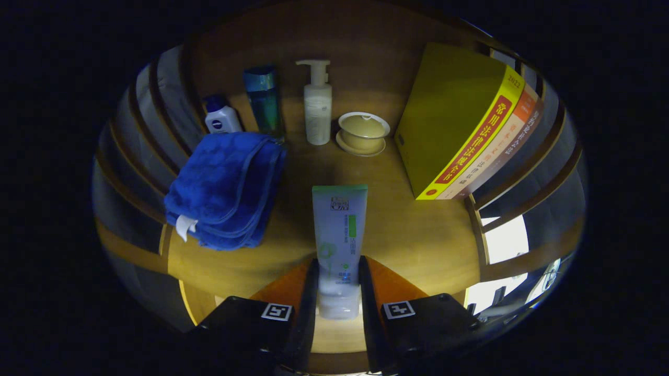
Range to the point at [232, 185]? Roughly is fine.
Depth: 16 cm.
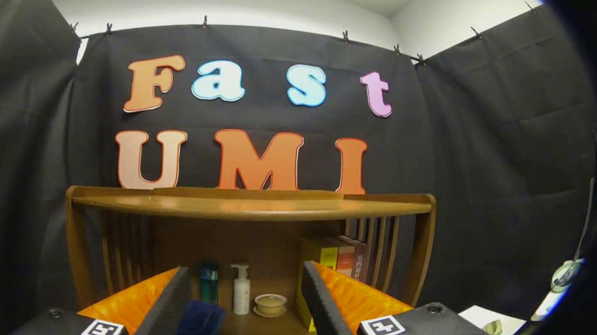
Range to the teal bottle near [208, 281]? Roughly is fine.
Depth: 57 cm.
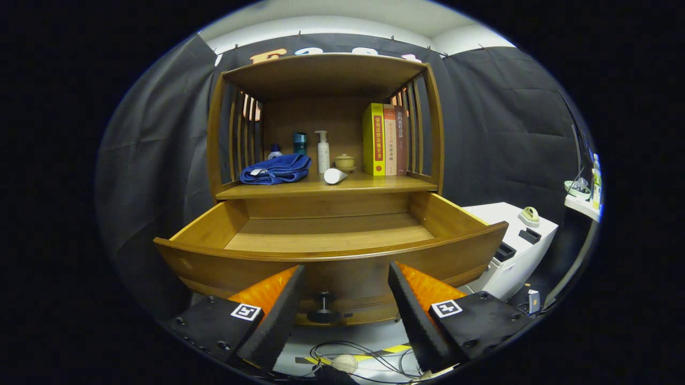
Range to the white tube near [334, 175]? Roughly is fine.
Depth: 40 cm.
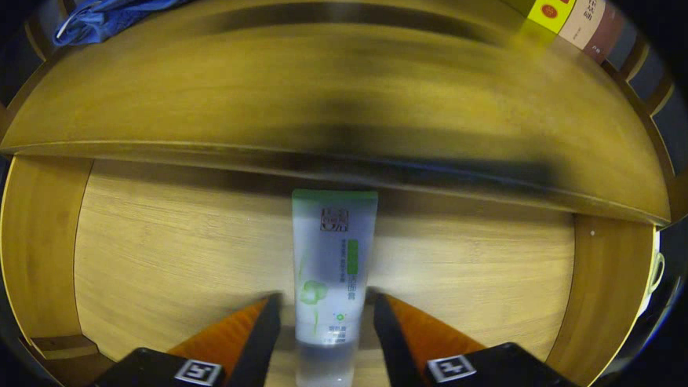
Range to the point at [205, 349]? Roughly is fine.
Depth: 7 cm.
